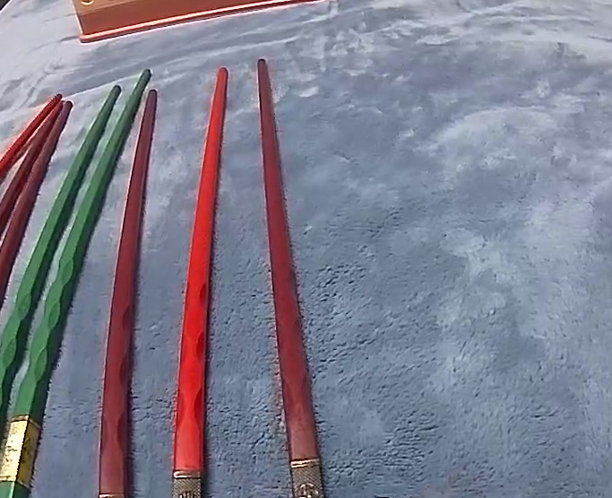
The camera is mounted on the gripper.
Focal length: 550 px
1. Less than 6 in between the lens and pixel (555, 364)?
Yes
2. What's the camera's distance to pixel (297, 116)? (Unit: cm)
22.7 cm from the camera.
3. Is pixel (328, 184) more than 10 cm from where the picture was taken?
Yes
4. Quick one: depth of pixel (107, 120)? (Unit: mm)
About 252 mm.
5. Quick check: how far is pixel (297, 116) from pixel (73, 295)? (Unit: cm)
Estimated: 11.4 cm.
